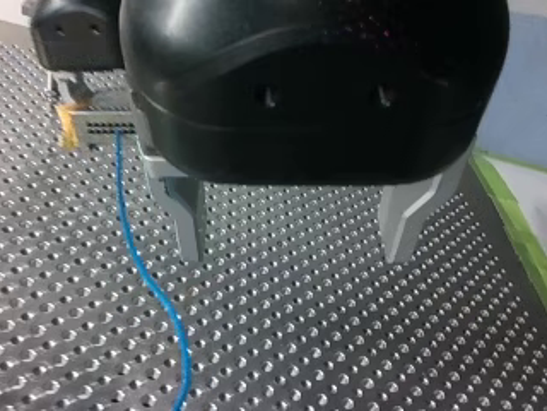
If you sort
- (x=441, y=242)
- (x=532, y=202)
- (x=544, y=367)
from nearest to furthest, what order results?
1. (x=544, y=367)
2. (x=441, y=242)
3. (x=532, y=202)

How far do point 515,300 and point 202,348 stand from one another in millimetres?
340

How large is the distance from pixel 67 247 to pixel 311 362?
0.697 ft

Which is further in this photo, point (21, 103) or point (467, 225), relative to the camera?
point (467, 225)

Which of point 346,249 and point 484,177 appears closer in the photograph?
point 346,249

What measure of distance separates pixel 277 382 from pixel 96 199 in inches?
9.03

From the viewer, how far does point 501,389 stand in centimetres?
43.2

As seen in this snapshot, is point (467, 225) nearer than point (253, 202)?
No

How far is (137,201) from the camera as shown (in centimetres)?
48.3

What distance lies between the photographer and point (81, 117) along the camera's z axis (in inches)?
11.23

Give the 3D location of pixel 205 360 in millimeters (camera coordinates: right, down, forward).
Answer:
(-48, 110, 366)

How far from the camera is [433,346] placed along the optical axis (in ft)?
1.482

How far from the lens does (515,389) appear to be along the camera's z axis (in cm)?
43.7

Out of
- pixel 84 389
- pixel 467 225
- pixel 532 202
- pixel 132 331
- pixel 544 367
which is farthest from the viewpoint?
pixel 532 202

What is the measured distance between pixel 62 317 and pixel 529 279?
478mm

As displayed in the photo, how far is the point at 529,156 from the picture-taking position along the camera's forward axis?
86.6cm

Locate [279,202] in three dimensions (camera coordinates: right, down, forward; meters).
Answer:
(0.006, -0.003, 0.547)

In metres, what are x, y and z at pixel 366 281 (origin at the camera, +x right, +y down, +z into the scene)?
(0.087, 0.071, 0.489)

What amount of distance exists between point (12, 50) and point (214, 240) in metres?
0.380

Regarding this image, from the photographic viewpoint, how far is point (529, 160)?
0.859 m

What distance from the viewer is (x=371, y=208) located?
59.5 centimetres

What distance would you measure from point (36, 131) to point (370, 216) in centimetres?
36.1

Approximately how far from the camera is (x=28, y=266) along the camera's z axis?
1.257 ft
